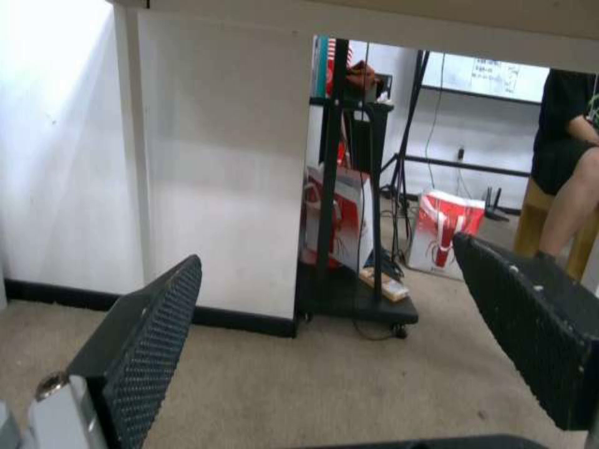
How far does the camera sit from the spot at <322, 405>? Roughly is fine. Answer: 0.76 m
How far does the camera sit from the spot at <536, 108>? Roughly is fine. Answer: 2.73 m
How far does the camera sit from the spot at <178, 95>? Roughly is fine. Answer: 0.81 m
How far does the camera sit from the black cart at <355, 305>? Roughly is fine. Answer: 1.02 m
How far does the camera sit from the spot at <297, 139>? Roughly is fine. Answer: 0.83 m
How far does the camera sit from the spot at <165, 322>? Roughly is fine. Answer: 0.09 m
